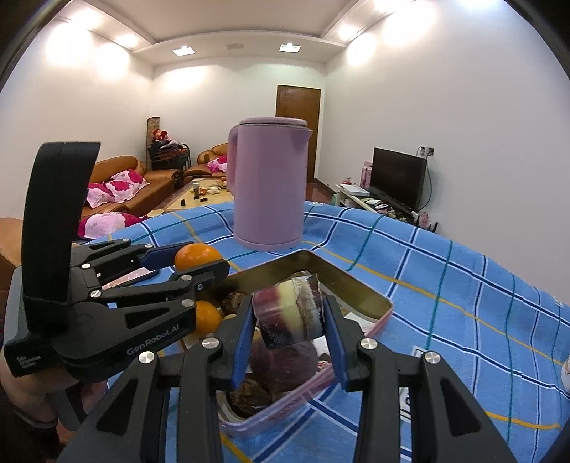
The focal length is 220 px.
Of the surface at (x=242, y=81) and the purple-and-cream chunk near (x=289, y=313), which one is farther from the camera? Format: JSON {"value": "surface at (x=242, y=81)"}
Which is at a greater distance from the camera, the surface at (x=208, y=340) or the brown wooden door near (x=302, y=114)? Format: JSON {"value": "brown wooden door near (x=302, y=114)"}
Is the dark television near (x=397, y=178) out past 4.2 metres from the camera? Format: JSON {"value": false}
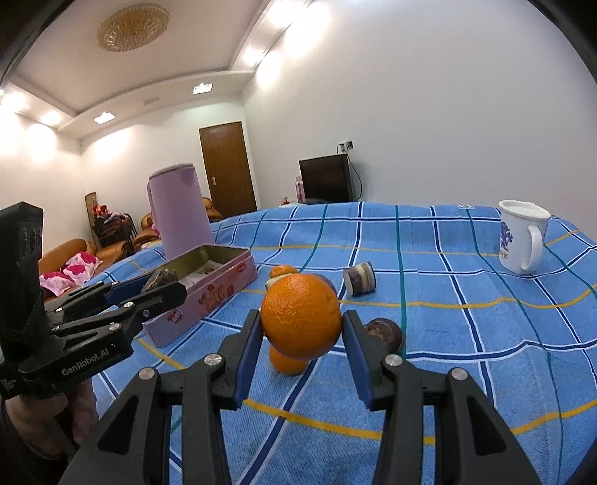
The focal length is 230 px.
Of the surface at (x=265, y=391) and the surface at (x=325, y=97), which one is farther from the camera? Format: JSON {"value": "surface at (x=325, y=97)"}
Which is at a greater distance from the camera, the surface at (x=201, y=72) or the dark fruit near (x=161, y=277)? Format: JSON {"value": "surface at (x=201, y=72)"}
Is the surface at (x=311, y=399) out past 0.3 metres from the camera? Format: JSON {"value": false}
